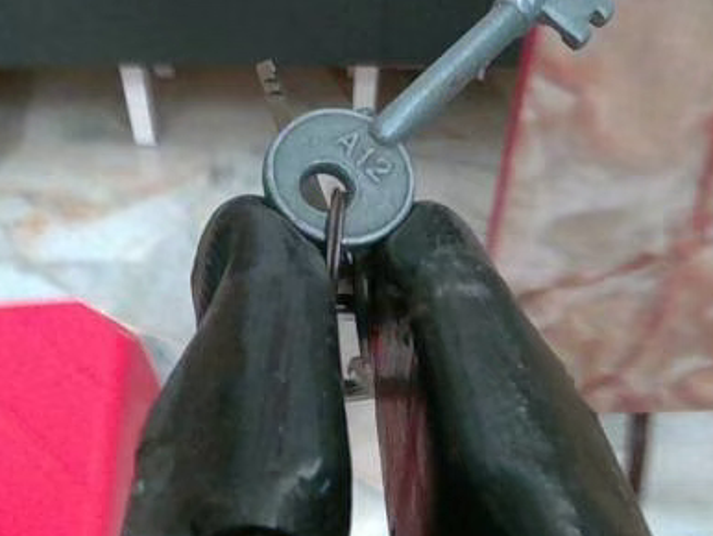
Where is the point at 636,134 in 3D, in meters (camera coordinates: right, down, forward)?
(0.181, -0.087, 0.489)

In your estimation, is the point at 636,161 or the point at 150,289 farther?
the point at 150,289

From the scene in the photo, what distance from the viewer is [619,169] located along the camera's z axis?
0.51m

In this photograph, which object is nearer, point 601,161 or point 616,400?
point 601,161

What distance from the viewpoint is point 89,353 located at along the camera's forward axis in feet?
1.47

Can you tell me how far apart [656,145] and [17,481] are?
43.9cm

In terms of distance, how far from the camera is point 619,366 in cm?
64.3

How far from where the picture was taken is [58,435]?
1.333 ft

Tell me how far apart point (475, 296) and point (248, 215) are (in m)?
0.03

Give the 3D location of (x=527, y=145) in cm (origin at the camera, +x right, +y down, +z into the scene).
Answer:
(11.0, -8.0, 48.7)

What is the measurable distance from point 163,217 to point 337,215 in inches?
45.02

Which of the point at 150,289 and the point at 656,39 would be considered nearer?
the point at 656,39

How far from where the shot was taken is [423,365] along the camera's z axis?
0.07m

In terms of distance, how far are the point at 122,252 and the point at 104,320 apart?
0.69 metres

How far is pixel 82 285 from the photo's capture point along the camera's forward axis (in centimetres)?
106.6

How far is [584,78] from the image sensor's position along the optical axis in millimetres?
459

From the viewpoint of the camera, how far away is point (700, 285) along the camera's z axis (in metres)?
0.59

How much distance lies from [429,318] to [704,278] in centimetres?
57.2

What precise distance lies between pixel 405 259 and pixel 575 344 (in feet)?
1.87

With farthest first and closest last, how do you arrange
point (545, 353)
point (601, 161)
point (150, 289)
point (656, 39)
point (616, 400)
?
point (150, 289) → point (616, 400) → point (601, 161) → point (656, 39) → point (545, 353)

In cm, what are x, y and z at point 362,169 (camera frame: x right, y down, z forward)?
(0.1, -1.2, 9.1)

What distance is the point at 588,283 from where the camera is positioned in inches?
22.62

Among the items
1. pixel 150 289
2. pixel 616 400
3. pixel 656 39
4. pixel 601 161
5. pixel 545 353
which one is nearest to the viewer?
pixel 545 353
